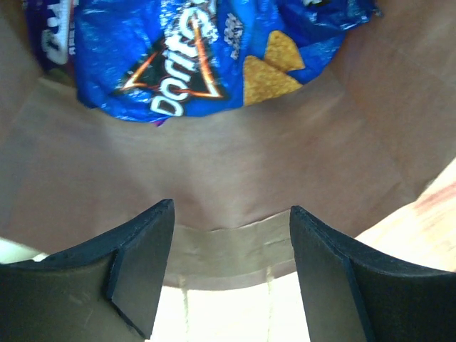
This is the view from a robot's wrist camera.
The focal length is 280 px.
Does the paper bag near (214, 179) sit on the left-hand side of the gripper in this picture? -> yes
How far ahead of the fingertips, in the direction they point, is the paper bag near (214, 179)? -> 0.088 m forward.
